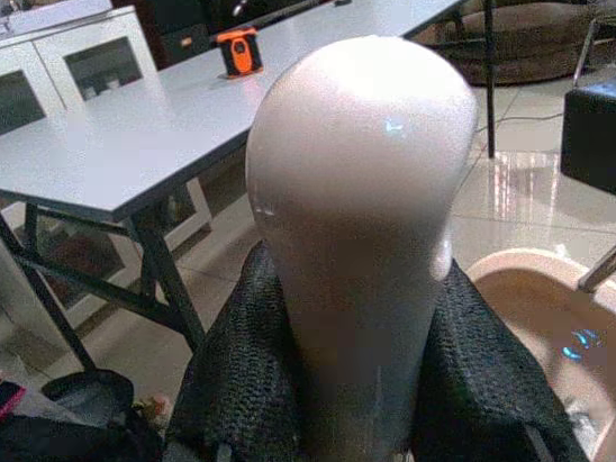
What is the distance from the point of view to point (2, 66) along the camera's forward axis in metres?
1.115

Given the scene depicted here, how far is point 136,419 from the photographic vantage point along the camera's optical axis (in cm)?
89.2

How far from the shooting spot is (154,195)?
1.594ft

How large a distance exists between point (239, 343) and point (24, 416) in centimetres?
90.5

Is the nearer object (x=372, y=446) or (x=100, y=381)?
(x=372, y=446)

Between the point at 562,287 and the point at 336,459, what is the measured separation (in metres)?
0.522

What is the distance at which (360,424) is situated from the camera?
0.066 meters

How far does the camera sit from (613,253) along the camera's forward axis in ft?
1.420

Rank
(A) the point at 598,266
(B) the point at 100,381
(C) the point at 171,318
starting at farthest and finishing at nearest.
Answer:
1. (B) the point at 100,381
2. (C) the point at 171,318
3. (A) the point at 598,266

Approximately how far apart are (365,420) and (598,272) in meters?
0.493

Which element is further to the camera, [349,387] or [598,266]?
[598,266]

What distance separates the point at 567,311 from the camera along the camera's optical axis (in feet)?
1.709

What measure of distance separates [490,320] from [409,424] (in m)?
0.021

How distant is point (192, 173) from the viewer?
525 millimetres

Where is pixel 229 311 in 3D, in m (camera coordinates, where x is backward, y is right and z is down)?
(-0.069, -0.012, 0.012)

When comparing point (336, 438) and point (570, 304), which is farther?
point (570, 304)

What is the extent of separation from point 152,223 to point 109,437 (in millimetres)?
494

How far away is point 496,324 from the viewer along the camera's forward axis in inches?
2.66

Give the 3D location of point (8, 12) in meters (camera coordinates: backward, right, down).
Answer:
(-1.356, -0.902, -0.657)

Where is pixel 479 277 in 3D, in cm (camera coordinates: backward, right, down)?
(-53.7, 20.1, 5.4)

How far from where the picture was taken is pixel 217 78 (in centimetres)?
91.2

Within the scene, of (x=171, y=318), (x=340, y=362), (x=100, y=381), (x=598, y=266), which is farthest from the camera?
(x=100, y=381)

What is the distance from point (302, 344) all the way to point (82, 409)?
96.7 centimetres
